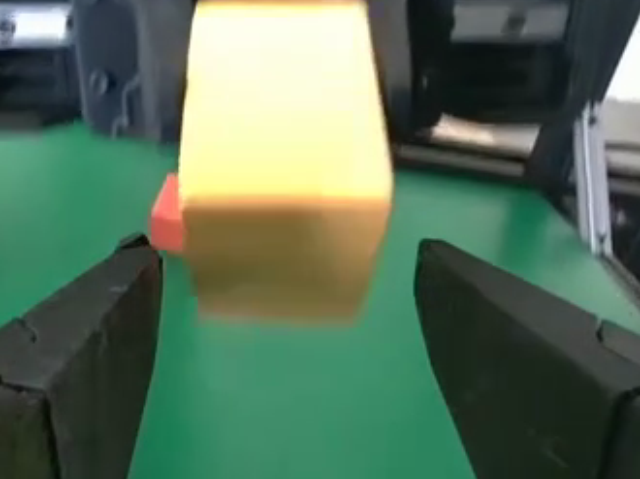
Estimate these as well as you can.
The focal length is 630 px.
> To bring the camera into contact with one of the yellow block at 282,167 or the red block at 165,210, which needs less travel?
the yellow block
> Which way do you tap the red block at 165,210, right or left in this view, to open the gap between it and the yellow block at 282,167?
left
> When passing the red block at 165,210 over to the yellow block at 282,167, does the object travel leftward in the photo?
no
